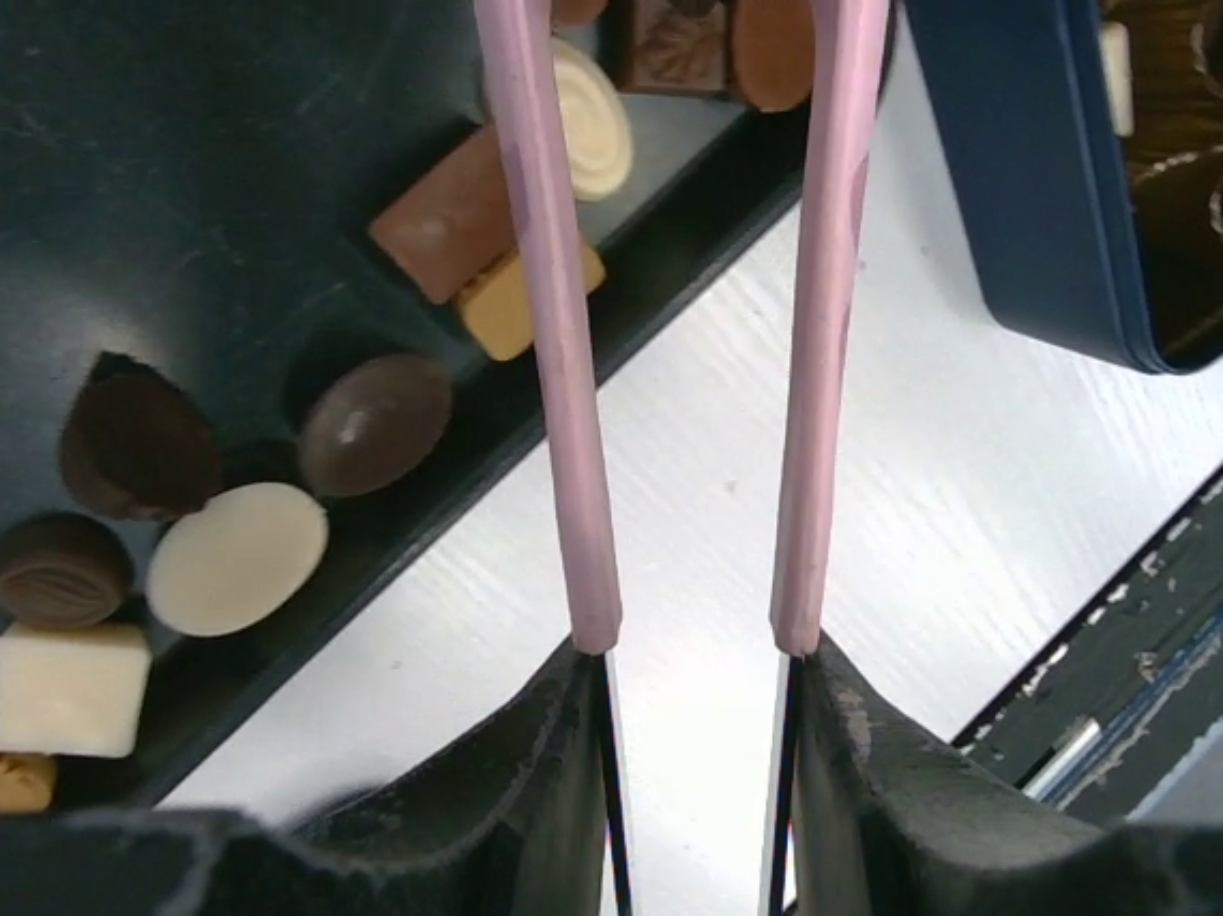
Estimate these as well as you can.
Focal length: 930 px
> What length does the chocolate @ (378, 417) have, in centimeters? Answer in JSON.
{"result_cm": 3.7}
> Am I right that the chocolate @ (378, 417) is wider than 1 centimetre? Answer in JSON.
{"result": true}
